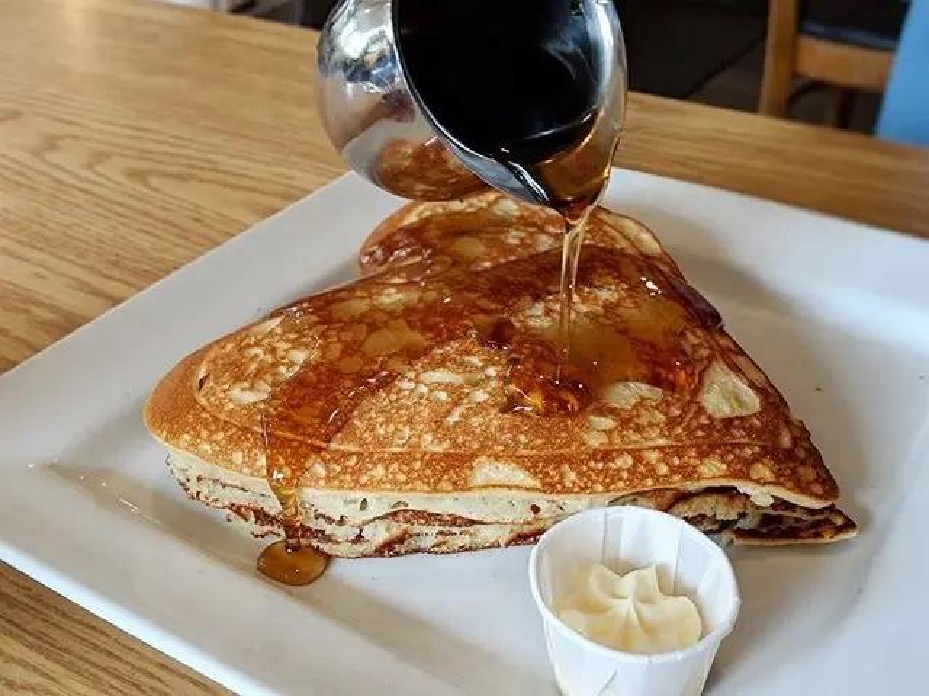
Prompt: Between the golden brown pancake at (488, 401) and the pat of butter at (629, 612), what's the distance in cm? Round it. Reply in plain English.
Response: I'd say 7 centimeters.

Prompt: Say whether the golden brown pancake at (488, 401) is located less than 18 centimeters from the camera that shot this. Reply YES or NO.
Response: NO

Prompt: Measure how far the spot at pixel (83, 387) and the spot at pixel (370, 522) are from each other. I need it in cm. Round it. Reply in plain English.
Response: About 10 centimeters apart.

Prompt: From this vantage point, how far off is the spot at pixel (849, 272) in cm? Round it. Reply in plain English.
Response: The camera is 51 centimeters from the spot at pixel (849, 272).

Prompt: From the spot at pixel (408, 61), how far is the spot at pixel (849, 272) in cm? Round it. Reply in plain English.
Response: Somewhere around 17 centimeters.

